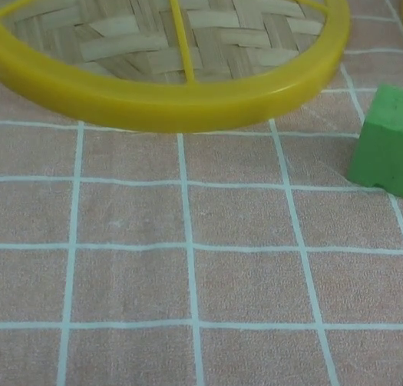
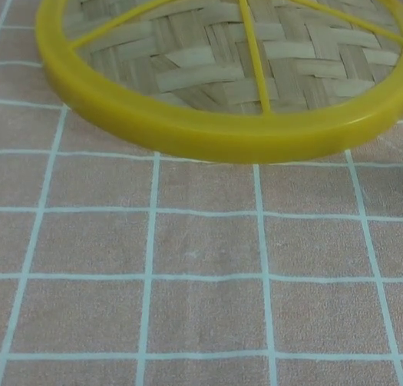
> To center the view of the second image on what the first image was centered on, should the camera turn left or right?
right
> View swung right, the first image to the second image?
no
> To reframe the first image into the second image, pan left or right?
left
